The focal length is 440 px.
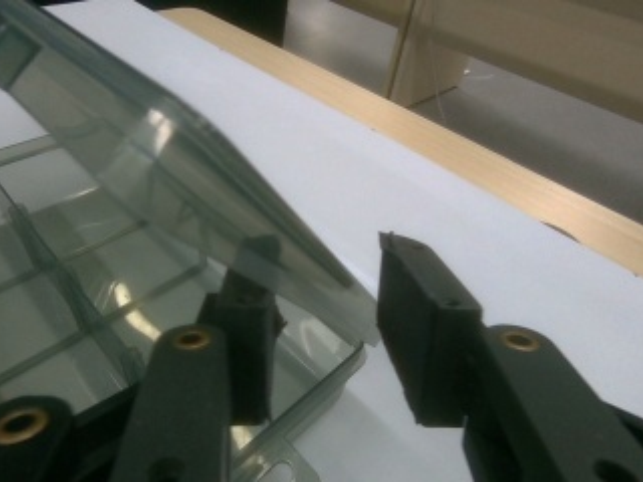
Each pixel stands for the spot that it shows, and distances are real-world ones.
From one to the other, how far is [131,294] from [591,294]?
0.243 metres

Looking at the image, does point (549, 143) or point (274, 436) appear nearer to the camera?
point (274, 436)

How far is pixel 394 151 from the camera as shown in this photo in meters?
0.334

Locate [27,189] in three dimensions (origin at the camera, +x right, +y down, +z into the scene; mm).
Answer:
(-157, -27, 221)

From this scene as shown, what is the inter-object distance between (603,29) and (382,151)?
129.8 cm

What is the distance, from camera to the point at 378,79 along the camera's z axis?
2117mm

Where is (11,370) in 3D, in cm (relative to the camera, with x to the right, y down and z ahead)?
(-12.6, 5.3, 16.7)

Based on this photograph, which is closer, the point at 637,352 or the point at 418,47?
the point at 637,352

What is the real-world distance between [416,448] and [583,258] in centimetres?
16.9

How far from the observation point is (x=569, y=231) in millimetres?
324

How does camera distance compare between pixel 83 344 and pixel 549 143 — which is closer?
pixel 83 344

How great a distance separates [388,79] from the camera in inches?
68.00

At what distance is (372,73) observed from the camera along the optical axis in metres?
2.160

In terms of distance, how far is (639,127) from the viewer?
2122 mm

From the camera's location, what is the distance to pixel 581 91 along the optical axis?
1.378 metres

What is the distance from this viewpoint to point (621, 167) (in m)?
1.832

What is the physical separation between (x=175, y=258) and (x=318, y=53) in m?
2.278

